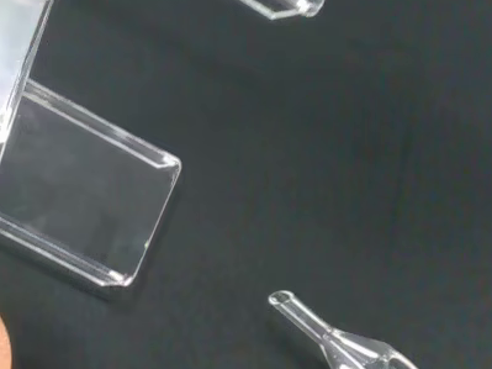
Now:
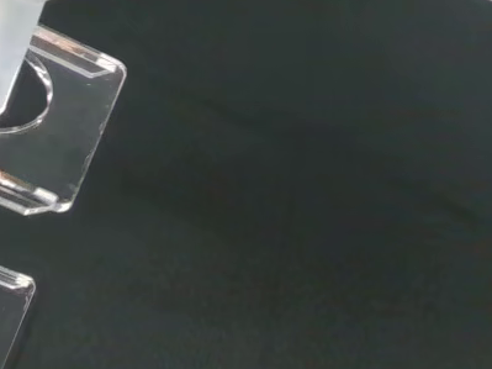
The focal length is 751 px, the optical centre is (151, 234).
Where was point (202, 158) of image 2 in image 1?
[328, 78]
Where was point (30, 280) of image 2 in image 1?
[176, 161]
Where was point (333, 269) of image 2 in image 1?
[449, 195]
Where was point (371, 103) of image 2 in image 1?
[484, 51]
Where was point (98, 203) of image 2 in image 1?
[234, 103]
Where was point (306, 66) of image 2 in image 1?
[423, 9]
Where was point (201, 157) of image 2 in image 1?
[327, 77]
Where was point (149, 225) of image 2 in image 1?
[281, 130]
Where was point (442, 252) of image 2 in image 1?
out of view
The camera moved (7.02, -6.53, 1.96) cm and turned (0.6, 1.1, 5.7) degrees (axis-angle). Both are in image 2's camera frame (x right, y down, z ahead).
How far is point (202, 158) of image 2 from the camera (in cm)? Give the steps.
Same point in image 1: (328, 78)
Lens distortion: small
Without the rotation = (328, 78) rotated by (-0.6, -1.1, -5.7) degrees = (297, 71)
Parallax in x = 297 - 202 = 95 px
Pixels from centre = 297 - 151 = 146 px
Depth = (focal length × move right - pixels from centre × move ahead) / parallax = (751 × 7.02 - 146 × 1.96) / 95 = (5272.02 - 286.16) / 95 = 4985.86 / 95 = 52.5 cm
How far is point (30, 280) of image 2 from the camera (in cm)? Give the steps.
Same point in image 1: (176, 161)
Lens distortion: small
Without the rotation = (176, 161) rotated by (-0.6, -1.1, -5.7) degrees = (155, 168)
Parallax in x = 155 - 30 = 125 px
Pixels from centre = 155 - 151 = 4 px
Depth = (focal length × move right - pixels from centre × move ahead) / parallax = (751 × 7.02 - 4 × 1.96) / 125 = (5272.02 - 7.84) / 125 = 5264.18 / 125 = 42.1 cm
